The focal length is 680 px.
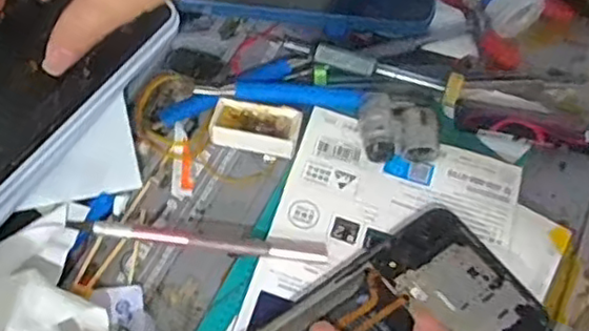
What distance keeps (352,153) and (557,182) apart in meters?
0.112

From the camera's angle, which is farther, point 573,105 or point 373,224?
point 573,105

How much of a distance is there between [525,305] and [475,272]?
25 millimetres

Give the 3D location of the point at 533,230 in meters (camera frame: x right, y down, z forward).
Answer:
(0.120, 0.033, 0.370)

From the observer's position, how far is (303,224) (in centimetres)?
35.3

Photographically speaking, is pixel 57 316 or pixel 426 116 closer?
pixel 57 316

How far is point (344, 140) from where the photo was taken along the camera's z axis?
380 millimetres

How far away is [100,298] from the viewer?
325 millimetres

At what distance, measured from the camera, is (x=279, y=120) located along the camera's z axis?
0.381 meters

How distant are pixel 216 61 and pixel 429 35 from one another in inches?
4.99

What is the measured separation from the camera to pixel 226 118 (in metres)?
0.380

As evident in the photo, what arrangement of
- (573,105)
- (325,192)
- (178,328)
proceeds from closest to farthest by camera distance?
(178,328) → (325,192) → (573,105)

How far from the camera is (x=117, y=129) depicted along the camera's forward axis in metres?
0.358

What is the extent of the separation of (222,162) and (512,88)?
0.172 metres

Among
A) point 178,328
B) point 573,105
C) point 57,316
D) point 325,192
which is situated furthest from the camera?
point 573,105

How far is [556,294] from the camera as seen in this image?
355 mm

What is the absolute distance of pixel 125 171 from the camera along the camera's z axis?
35.4cm

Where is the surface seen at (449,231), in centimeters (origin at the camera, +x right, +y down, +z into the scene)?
(7.4, 3.3, 35.0)

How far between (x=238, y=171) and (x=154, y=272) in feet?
0.241

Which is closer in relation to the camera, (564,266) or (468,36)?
(564,266)

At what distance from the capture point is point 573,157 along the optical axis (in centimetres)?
39.8

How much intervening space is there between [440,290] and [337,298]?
0.050 metres

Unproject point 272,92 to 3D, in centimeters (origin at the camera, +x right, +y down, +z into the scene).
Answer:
(-1.3, -4.1, 38.5)
